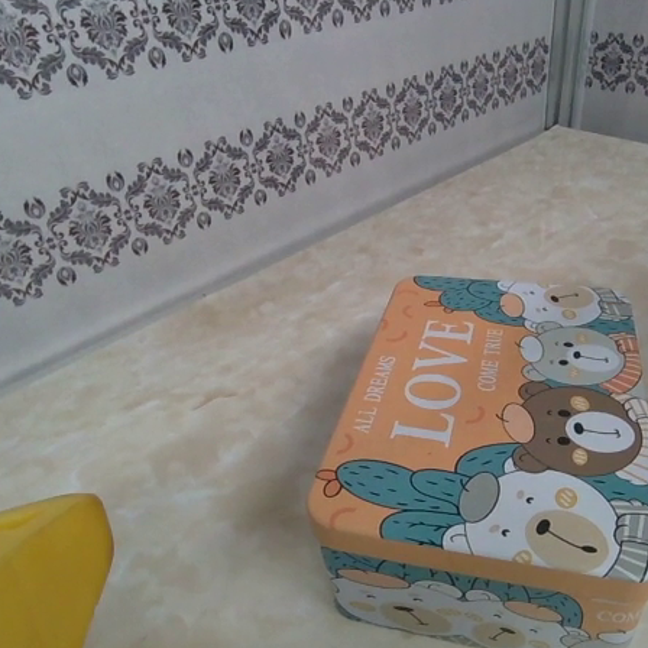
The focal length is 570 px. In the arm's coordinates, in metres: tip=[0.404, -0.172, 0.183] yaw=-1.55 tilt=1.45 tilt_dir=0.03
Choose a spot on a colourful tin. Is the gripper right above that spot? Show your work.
Colourful tin: at (486, 505)
Where the gripper would land: below the picture
Error right in the picture ≈ 0.030 m
Error up in the picture ≈ 0.076 m
Picture right, in the arm's axes = (cos(yaw), sin(yaw)) = (cos(-1.55), sin(-1.55)) = (0.021, -1.000)
Picture up, in the arm's axes = (-sin(yaw), cos(yaw)) = (1.000, 0.021)
Move = error right × picture right + error up × picture up = 0.030 × (0.021, -1.000) + 0.076 × (1.000, 0.021) = (0.077, -0.028) m
Goal = tip + move = (0.404, -0.172) + (0.077, -0.028) = (0.481, -0.200) m
Distance to move = √(0.077² + (-0.028)²) = 0.082 m
Lined up (within 0.02 m)? 0.082 ≥ 0.02, so no
